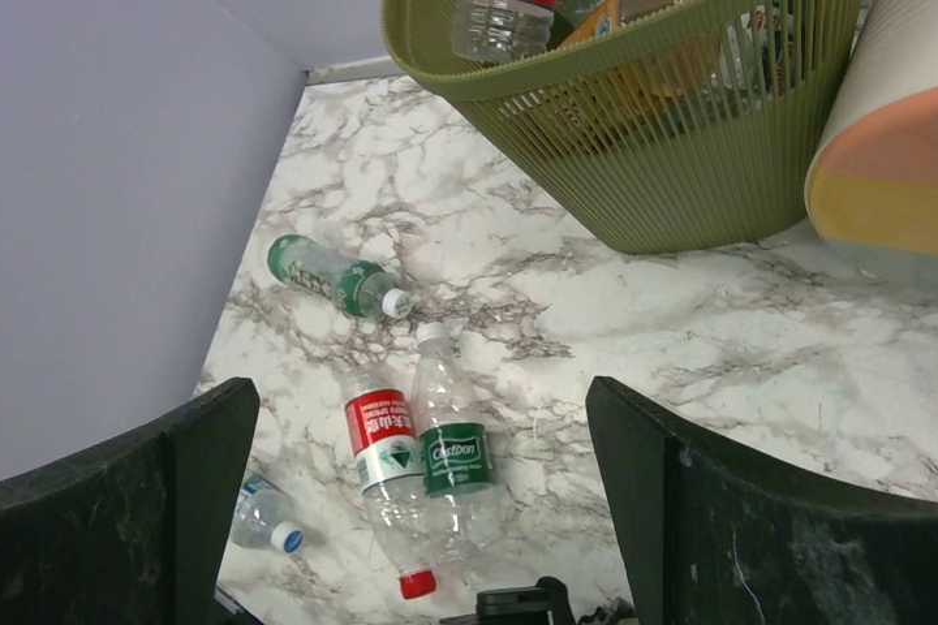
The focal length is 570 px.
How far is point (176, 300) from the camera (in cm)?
82.7
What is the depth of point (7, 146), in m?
0.642
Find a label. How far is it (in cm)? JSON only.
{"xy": [454, 443], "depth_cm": 50.2}
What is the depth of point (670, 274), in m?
0.497
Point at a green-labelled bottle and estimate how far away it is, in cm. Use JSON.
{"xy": [349, 280], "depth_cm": 62.0}
